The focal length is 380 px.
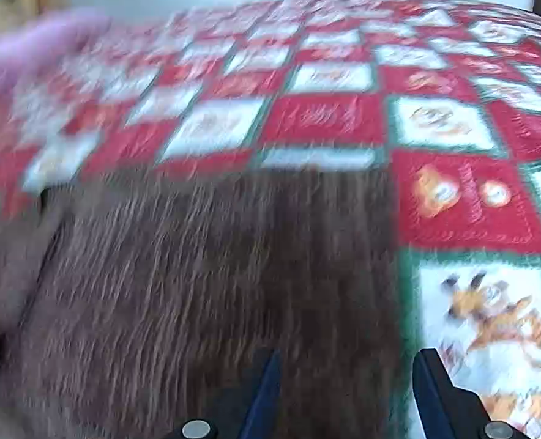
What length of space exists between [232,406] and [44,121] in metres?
0.532

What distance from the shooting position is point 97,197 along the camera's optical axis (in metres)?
0.257

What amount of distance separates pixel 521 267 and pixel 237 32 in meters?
0.629

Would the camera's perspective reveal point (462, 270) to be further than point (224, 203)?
No

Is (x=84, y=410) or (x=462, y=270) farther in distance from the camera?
(x=462, y=270)

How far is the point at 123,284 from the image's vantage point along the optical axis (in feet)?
0.613

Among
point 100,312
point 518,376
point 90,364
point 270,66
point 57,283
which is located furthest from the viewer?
point 270,66

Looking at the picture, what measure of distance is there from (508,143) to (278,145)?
179 mm

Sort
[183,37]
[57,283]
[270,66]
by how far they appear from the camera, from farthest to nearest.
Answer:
[183,37] > [270,66] > [57,283]

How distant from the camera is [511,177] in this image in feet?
0.714

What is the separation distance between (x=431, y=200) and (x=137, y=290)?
174mm

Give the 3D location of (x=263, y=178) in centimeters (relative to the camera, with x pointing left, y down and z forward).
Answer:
(0.4, -2.4, 21.8)

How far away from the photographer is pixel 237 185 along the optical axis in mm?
220

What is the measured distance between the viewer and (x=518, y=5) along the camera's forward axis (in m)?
1.505

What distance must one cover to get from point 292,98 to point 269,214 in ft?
0.575

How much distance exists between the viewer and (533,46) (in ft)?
1.448

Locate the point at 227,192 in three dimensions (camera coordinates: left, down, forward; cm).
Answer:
(2.5, -1.6, 21.8)

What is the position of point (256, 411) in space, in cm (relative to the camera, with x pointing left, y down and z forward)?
(0.5, 4.5, 8.0)

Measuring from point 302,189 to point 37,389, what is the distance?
0.179 metres

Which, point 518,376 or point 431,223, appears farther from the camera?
point 431,223

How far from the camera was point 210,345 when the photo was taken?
15.0cm

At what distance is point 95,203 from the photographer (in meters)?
0.249

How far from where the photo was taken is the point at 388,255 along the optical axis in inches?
6.72
